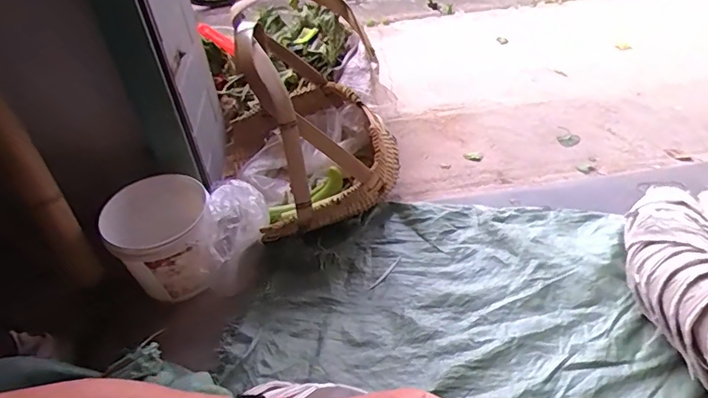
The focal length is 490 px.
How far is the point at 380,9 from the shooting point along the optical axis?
2.50m

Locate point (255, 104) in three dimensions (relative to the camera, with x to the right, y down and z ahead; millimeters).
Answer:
(-265, -253, 1320)

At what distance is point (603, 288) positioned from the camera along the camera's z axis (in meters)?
0.96

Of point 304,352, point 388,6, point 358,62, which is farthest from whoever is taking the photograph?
point 388,6

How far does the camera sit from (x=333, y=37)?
133.5 cm

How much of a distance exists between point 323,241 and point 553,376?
49.7cm

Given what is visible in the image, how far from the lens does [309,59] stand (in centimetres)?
140.0

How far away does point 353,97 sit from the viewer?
1189 millimetres

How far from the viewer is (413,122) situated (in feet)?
4.82

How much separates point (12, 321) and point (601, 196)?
4.316 ft

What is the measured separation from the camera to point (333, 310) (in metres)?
0.96

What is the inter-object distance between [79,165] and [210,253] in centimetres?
37.8

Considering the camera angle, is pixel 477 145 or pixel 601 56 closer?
pixel 477 145

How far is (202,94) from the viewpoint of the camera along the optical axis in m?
1.12

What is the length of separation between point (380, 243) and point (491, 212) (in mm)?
270

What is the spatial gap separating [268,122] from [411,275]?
1.721 feet

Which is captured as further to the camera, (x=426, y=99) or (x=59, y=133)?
(x=426, y=99)

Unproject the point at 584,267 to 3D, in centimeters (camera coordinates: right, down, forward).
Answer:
(46.8, 13.9, 99.7)

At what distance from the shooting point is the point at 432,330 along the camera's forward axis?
0.92m

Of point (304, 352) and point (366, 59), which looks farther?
point (366, 59)

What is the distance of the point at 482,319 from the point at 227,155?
2.402 ft

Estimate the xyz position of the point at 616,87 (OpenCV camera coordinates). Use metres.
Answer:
(0.847, -0.360, 1.584)

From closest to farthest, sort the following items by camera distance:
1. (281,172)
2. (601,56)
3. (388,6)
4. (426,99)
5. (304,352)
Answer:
(304,352) < (281,172) < (426,99) < (601,56) < (388,6)
